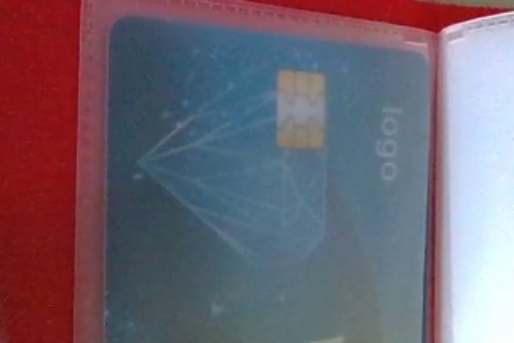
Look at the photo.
To face the card holder located at [24, 163] head-on, the hand should translate 29 mm to the left and 35 mm up.
Lining up the fingers on the teal credit card located at [264, 275] means moving them 1 mm to the left and 11 mm up.
The picture puts the card holder located at [24, 163] at a depth of 73 mm.
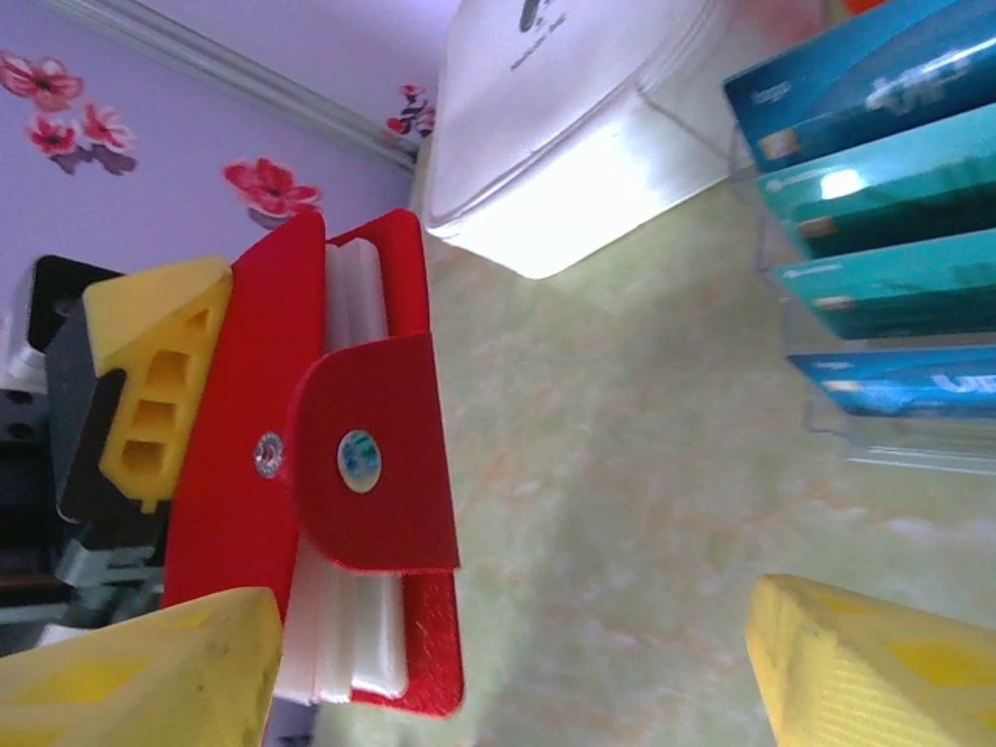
To face the credit cards located at [887, 187] head-on, the hand should translate 113 mm to the right and 48 mm up.
The picture puts the credit cards located at [887, 187] at a depth of 179 mm.
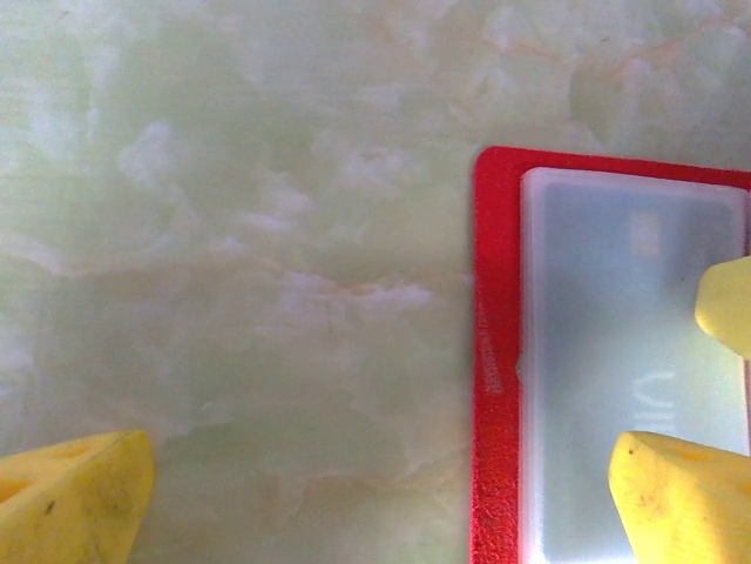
To face the pocket located at [628, 317] head-on, the hand should translate 61 mm to the right and 10 mm up.
The picture puts the pocket located at [628, 317] at a depth of 113 mm.
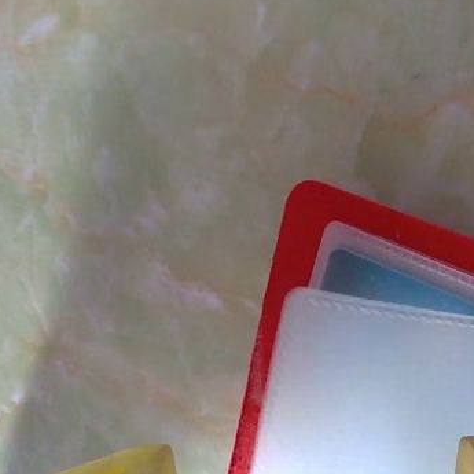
The picture puts the pocket located at [412, 436] at a depth of 119 mm.
